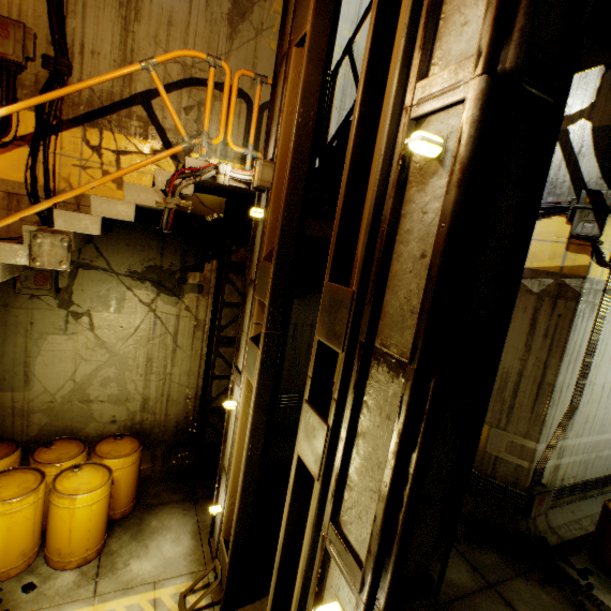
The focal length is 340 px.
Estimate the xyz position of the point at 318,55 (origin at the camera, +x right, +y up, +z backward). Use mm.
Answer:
(139, 2700, -3648)

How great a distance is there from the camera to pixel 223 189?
5408mm

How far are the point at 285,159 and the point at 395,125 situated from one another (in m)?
2.19

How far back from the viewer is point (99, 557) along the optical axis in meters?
5.17

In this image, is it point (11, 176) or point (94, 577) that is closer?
point (94, 577)

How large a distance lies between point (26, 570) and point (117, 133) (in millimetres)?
6796

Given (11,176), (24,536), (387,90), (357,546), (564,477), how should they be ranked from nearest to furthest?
(357,546) → (387,90) → (24,536) → (11,176) → (564,477)

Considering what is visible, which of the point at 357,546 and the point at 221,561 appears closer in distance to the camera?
the point at 357,546

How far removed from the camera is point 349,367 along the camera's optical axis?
8.29ft

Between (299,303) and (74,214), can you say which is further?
(299,303)

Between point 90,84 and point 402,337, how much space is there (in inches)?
182

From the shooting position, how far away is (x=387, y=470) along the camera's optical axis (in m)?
2.04

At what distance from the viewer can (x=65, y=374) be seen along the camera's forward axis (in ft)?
20.4

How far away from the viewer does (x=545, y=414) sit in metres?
6.82

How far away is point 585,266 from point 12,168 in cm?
989

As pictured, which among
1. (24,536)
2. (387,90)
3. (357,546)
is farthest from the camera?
(24,536)

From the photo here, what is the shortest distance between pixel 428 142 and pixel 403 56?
0.78m

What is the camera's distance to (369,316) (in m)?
2.30

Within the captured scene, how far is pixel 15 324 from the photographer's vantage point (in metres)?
5.72

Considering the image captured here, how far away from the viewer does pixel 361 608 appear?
7.06 feet

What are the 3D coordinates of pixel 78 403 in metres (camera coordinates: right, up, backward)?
(-4.31, -1.85, -6.41)

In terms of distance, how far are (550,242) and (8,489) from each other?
9.64m

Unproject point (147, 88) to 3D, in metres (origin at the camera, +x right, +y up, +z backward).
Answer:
(-2.74, 3.76, -5.77)
